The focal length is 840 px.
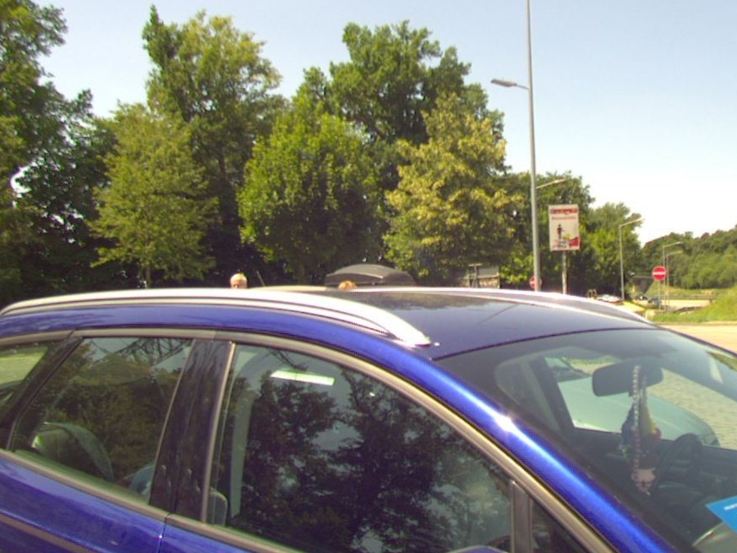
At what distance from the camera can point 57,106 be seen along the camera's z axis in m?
43.9

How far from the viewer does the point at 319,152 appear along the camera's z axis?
3607 cm

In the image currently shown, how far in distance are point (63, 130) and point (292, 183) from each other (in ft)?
48.1

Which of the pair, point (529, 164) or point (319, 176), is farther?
point (319, 176)

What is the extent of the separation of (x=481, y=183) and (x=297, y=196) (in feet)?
38.4

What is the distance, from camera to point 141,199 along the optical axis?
33061 mm

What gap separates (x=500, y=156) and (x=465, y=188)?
4.48 ft

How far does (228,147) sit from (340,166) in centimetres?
1916

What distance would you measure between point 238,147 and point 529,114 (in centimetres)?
2703

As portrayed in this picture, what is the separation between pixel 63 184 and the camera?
43102 millimetres

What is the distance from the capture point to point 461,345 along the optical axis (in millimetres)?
2520

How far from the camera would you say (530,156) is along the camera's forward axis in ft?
88.5

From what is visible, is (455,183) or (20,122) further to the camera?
(20,122)

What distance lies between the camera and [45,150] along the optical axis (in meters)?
40.7

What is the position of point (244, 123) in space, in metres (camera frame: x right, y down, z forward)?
(-7.38, -8.92, 51.33)

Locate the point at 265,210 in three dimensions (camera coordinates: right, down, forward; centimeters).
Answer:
(-417, -265, 3499)

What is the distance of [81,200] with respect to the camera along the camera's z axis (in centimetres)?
3749

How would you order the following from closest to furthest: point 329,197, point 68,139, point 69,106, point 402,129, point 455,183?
point 455,183 < point 329,197 < point 68,139 < point 69,106 < point 402,129

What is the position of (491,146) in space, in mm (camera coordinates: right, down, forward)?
(3671, -3739, 24864)

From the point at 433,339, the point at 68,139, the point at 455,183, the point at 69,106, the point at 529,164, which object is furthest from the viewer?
the point at 69,106

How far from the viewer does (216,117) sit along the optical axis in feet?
157

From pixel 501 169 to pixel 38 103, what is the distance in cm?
2290

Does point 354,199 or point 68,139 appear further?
point 68,139
